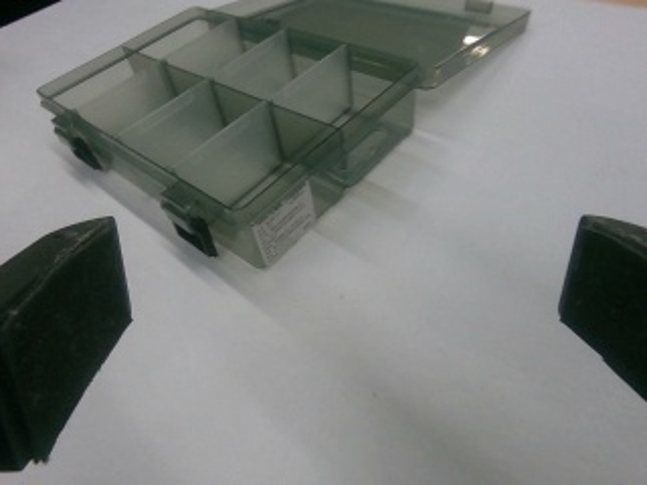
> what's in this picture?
an open, see-through greenish-grey plastic box with empty compartments sits on a white surface, with two dark gripper fingers at the sides of the view.
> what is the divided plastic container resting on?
a white surface
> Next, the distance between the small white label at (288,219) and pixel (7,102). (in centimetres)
The direct distance between the small white label at (288,219) and pixel (7,102) works out to 31.7 centimetres.
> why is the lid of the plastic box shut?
it isn't shut, the lid is swung open behind the box.
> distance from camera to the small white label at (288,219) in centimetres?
Looking through the camera, the small white label at (288,219) is about 19.6 centimetres away.
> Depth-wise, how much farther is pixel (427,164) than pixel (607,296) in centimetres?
Compared with pixel (607,296), pixel (427,164) is farther from the lens by 16.2 centimetres.
